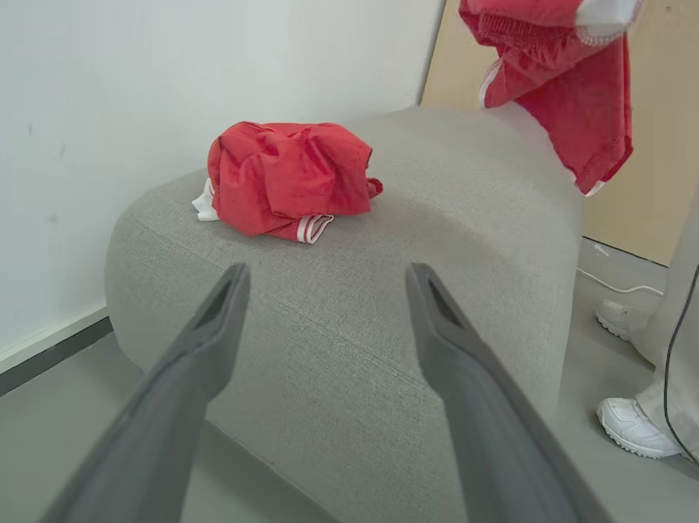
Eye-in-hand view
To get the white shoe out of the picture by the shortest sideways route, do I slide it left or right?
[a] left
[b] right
b
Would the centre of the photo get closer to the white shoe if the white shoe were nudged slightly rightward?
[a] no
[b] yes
a
